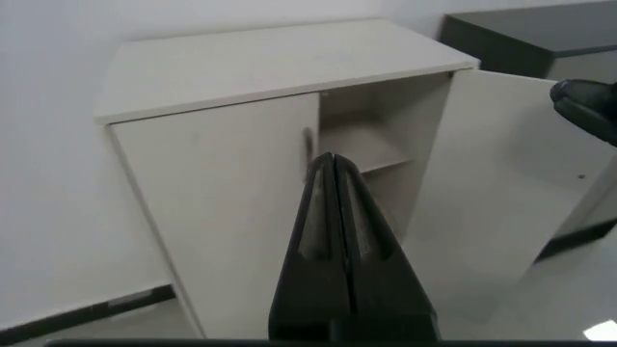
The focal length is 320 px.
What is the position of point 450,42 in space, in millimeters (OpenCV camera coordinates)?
(329, -312, 719)

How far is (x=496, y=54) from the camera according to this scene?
613 millimetres

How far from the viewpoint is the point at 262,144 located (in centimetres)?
44.6

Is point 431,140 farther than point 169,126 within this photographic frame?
Yes

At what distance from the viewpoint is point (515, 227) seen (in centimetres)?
62.0

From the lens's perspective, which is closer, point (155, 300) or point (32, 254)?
point (32, 254)

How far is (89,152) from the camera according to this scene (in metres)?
0.644

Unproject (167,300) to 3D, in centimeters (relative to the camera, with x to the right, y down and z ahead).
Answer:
(-46.1, 40.0, 101.9)

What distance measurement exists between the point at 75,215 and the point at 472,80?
87.0 centimetres

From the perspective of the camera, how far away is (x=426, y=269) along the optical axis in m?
0.803

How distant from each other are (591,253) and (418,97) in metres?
1.131

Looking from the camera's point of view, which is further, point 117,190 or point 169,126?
point 117,190

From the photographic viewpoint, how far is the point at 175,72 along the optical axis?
458 mm

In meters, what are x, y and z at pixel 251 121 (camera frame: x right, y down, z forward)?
(-0.076, -0.075, 0.419)

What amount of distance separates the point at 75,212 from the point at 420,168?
0.779m

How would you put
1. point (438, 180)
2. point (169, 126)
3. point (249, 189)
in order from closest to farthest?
point (169, 126) → point (249, 189) → point (438, 180)

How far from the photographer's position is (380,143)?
727mm

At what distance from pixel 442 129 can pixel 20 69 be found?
73.4cm

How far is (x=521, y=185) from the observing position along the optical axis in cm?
55.8

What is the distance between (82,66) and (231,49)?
27.1 cm

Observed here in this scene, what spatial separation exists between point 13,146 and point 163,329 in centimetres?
66.6

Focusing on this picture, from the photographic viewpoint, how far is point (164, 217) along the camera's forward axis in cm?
46.7

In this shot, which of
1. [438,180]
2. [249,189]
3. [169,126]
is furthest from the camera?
[438,180]
